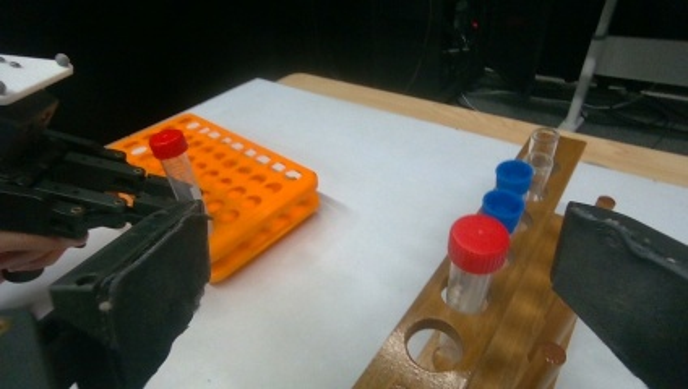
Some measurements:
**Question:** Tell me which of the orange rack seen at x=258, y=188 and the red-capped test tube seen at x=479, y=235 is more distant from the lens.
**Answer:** the orange rack

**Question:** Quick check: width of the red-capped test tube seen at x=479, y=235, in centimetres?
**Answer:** approx. 1.7 centimetres

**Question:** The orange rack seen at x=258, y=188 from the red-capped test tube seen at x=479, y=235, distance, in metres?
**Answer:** approx. 0.217 metres

